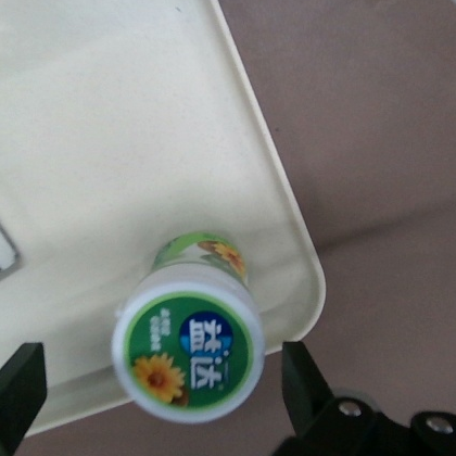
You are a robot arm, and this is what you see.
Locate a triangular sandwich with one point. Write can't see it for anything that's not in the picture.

can't see it

